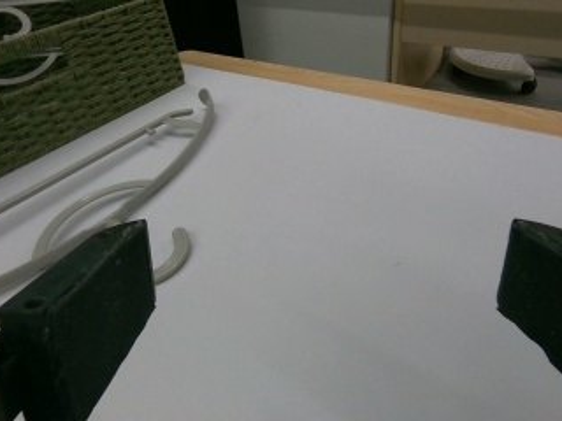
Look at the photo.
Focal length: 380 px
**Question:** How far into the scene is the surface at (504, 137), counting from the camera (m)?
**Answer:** 0.360

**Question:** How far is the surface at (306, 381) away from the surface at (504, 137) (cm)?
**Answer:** 30.1

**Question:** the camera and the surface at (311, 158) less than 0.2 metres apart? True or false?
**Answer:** false

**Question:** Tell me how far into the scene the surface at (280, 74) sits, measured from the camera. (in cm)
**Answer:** 58.7

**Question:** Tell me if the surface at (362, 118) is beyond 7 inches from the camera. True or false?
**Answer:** true

